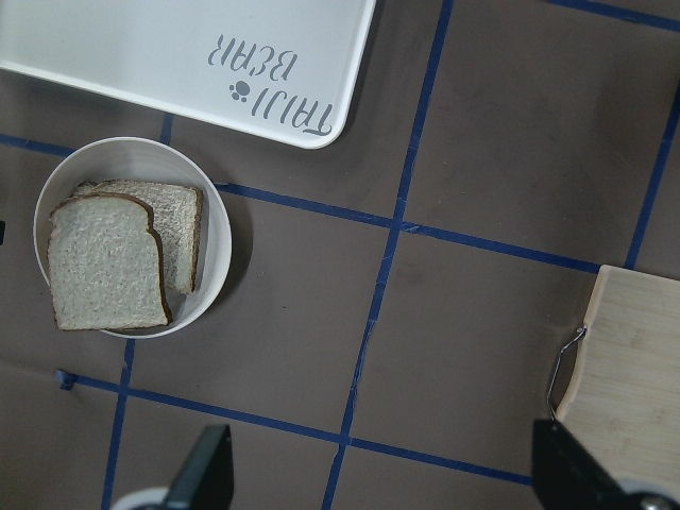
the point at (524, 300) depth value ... 503 mm
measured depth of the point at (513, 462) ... 528 mm
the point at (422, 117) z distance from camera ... 481 mm
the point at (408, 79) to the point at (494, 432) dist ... 377 mm
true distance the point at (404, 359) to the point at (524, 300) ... 138 mm
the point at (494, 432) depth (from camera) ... 524 mm
